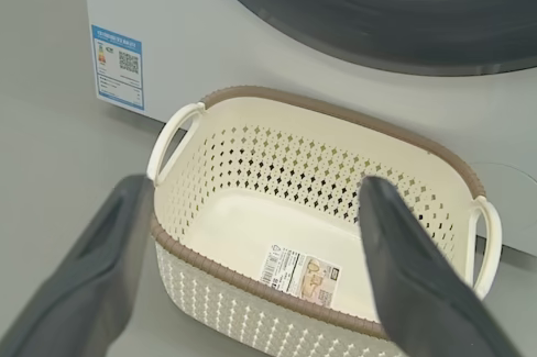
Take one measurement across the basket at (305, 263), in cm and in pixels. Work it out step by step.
True size ≈ 24.1 cm
Edge pixels: (274, 355), (357, 113)
Size in the image = sqrt((357 - 274)^2 + (355 - 113)^2) = 256 px
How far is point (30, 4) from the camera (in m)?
0.865
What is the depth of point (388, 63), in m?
0.448
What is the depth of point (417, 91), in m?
0.501
